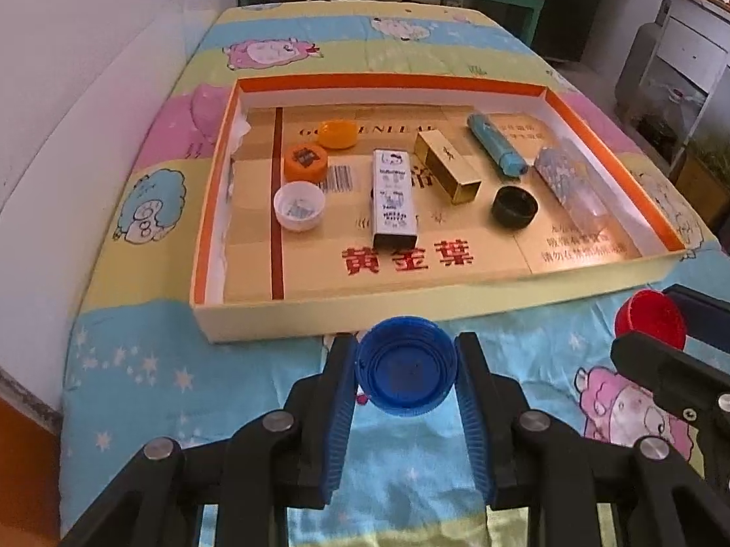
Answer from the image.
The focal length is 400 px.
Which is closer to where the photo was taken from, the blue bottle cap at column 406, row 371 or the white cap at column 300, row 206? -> blue bottle cap
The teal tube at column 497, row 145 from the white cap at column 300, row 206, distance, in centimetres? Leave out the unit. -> 15.9
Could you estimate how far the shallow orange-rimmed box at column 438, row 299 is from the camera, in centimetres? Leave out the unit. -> 18.7
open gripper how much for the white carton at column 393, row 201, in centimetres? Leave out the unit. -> 2.6
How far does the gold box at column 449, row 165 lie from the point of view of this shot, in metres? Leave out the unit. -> 0.265
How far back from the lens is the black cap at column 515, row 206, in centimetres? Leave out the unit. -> 26.7
